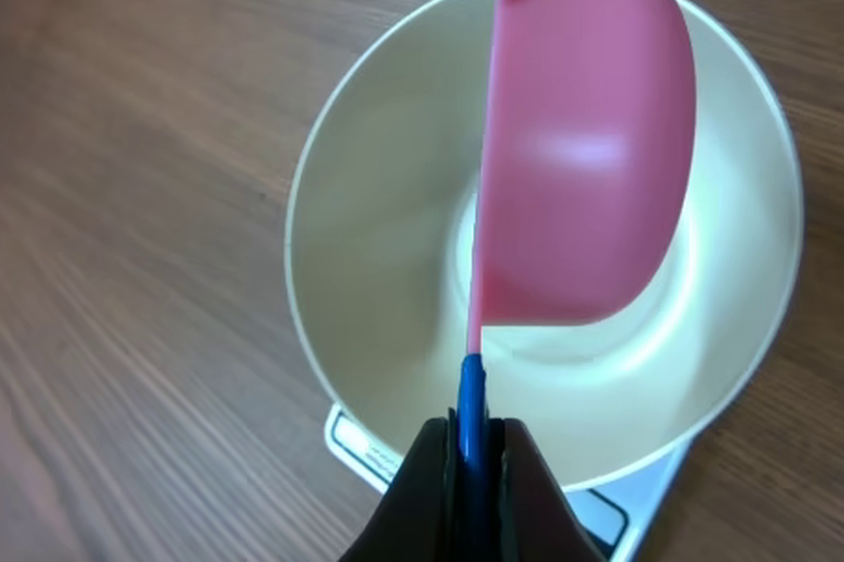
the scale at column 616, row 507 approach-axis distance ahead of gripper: 95 mm
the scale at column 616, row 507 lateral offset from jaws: right 54 mm
